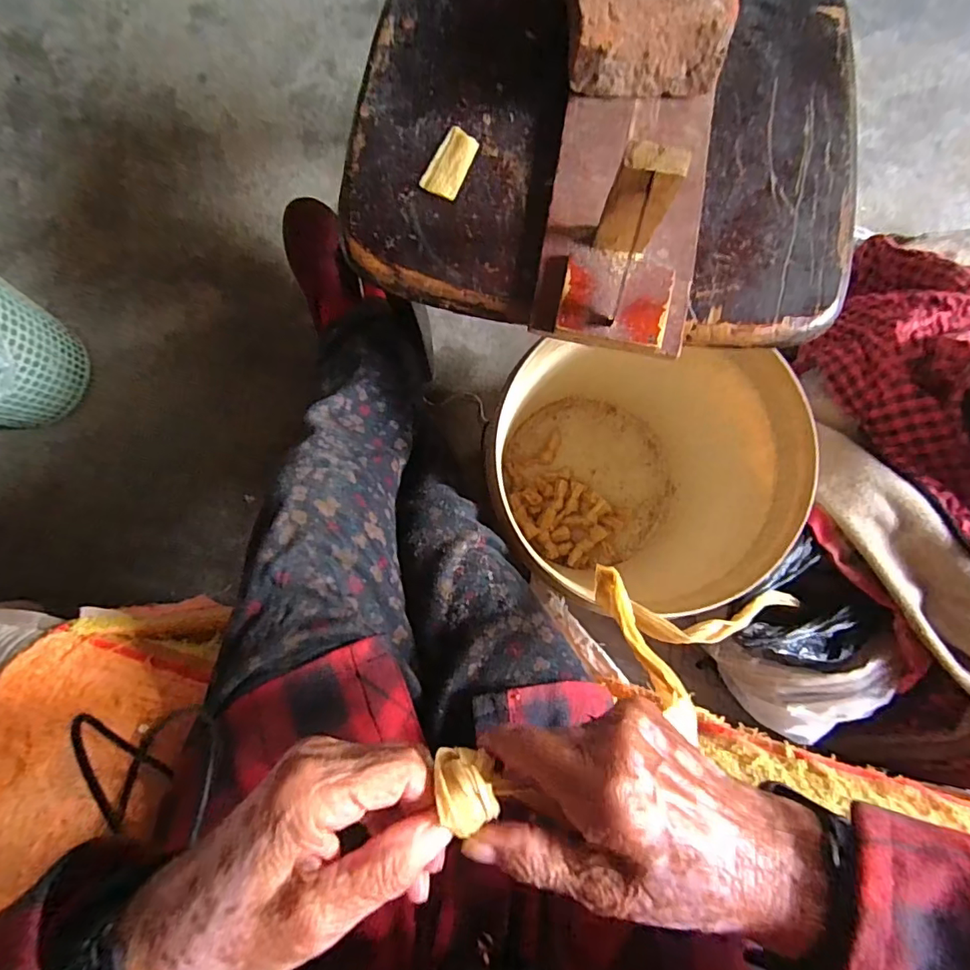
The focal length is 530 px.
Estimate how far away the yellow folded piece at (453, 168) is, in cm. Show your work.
Opposite edges: (465, 132), (434, 195)
Actual size ≈ 5.8 cm
Size in pixels = √((465 - 434)² + (195 - 132)²) = 70 px
Distance from the camera = focal length · actual size / size in pixels = 530 · 5.8 / 70 = 43.9 cm
